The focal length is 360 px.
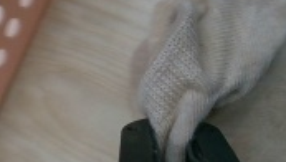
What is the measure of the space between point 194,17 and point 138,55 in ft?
0.271

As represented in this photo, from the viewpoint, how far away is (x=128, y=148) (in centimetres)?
8.6

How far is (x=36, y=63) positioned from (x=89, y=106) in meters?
0.036

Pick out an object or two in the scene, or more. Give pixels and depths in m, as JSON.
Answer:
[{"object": "beige sock", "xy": [232, 20], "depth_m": 0.093}]

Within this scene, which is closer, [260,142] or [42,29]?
[260,142]

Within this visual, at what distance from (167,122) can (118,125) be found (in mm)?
89

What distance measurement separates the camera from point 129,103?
175 millimetres

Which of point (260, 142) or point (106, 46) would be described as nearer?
point (260, 142)

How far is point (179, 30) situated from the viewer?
3.50 inches

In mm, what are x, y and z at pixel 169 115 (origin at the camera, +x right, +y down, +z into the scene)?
(6, 8, 87)

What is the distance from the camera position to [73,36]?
0.604 feet

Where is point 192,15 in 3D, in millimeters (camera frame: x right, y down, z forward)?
(12, -16, 92)

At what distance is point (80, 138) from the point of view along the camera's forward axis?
175mm

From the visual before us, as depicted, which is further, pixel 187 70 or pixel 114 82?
pixel 114 82

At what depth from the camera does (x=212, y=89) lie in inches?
3.42

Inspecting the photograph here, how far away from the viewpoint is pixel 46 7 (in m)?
0.186

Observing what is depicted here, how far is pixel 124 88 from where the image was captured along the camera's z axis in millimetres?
176
